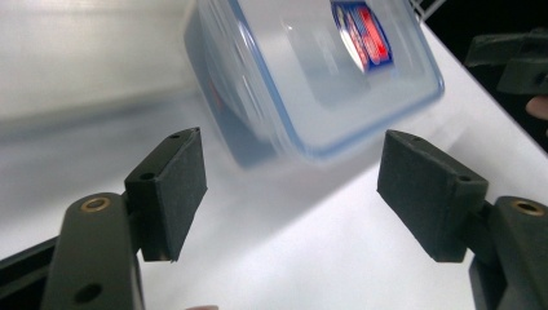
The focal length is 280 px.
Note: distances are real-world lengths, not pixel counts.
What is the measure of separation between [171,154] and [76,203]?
2.7cm

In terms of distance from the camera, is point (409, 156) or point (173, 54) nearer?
point (409, 156)

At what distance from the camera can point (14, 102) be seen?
0.131m

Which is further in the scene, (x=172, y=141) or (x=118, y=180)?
(x=118, y=180)

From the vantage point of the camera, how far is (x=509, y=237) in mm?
61

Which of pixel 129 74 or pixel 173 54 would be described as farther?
pixel 173 54

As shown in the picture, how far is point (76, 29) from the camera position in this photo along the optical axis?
16.7 centimetres

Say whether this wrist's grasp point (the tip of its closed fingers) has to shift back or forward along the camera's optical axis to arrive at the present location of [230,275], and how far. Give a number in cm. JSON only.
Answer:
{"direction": "forward", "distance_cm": 3.9}

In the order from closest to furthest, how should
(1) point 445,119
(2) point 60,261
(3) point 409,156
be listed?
(2) point 60,261 → (3) point 409,156 → (1) point 445,119

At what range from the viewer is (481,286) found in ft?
0.218

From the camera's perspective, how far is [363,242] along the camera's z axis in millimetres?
205

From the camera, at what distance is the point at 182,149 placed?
8.9 cm

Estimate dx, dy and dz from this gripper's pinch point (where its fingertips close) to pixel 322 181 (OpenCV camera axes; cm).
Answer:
(2.7, 1.8, 10.3)

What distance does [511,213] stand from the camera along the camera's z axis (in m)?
0.066

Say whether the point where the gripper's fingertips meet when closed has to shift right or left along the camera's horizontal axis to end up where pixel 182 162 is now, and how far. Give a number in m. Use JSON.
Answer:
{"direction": "left", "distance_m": 0.038}

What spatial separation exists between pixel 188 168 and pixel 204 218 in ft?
0.247

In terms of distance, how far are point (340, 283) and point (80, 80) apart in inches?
7.62

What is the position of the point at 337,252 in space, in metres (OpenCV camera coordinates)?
(0.043, 0.066, 0.190)

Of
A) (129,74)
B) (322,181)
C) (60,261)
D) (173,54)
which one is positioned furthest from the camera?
(322,181)

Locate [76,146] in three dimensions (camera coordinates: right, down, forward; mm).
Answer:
(-104, -5, 147)

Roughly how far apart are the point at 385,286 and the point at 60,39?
25.7 cm

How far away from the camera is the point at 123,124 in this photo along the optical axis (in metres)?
0.164

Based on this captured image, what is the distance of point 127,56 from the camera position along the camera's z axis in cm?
17.5

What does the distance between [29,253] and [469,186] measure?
4.21 inches

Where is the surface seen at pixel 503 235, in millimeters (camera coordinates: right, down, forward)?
(52, 18, 63)

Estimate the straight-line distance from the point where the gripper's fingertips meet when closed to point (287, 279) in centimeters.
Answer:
8.9

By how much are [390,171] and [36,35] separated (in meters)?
0.193
